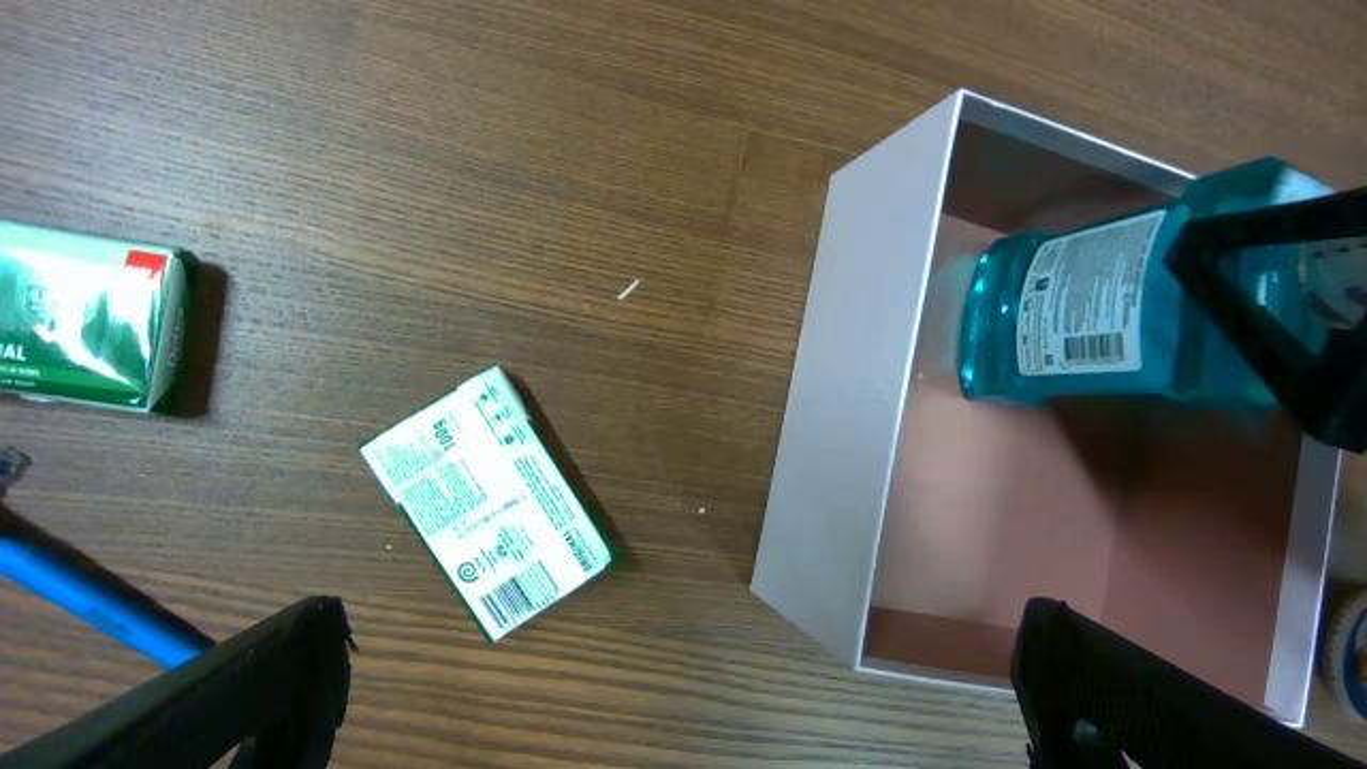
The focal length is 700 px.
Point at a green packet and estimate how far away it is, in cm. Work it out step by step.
Location: (97, 291)
Edges: (77, 399), (99, 238)
Span in the image = sqrt((99 - 77)**2 + (399 - 238)**2) = 162 px
Real span ~ 5.2 cm
Depth = focal length * real span / span in the image = 700 * 5.2 / 162 = 22.5 cm
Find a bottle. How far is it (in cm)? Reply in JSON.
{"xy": [1083, 323], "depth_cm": 25.0}
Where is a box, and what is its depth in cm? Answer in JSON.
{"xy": [1137, 509], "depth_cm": 33.9}
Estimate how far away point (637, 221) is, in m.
0.292
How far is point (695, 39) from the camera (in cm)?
30.1
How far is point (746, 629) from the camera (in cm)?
29.9
